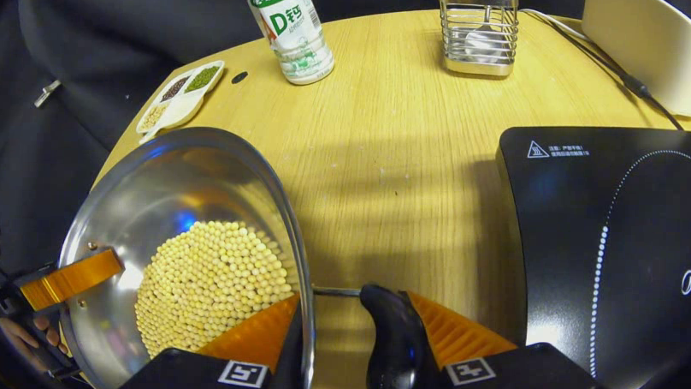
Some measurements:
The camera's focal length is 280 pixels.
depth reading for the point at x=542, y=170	123 mm
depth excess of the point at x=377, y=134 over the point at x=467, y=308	91 mm
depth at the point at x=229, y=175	176 mm
